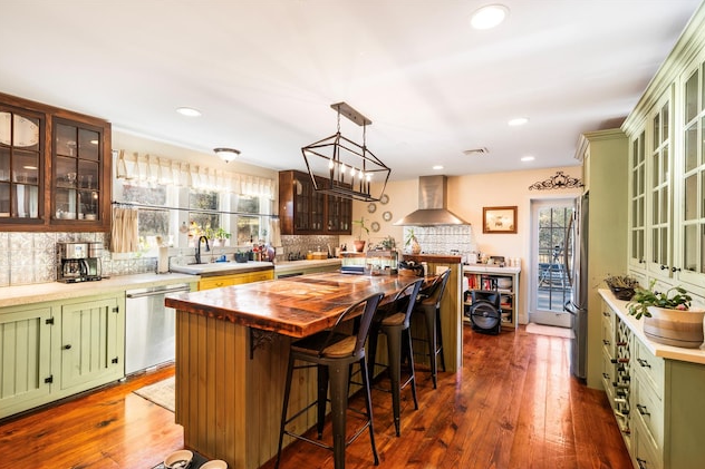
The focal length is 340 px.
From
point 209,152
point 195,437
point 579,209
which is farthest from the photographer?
point 209,152

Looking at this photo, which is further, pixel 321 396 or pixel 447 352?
pixel 447 352

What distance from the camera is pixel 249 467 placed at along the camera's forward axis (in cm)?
193

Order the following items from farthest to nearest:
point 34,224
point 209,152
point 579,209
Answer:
point 209,152, point 579,209, point 34,224

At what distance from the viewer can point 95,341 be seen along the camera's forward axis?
9.79 ft

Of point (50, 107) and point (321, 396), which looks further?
point (50, 107)

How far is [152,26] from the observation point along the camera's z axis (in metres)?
1.79

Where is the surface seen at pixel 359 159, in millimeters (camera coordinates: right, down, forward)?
(105, -1084, 4928)

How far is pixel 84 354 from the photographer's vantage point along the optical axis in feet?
9.57

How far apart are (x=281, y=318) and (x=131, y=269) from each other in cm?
297

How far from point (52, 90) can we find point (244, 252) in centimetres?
290

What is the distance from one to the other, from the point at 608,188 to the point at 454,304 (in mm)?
1777

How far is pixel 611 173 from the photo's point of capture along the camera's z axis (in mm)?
3079

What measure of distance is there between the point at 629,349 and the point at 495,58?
1999 millimetres

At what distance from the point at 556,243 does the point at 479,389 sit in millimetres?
3370

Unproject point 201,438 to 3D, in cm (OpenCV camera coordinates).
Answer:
(-92, 124, 206)

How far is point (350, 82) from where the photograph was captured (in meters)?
2.41

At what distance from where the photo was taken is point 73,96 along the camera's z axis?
273 centimetres

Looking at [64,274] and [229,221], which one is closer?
[64,274]

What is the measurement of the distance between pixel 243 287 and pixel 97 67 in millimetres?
1781

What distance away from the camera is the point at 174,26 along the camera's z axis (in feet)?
5.86

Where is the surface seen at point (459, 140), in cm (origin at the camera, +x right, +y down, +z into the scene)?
(122, -107, 388)

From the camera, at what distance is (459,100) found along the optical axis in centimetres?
273
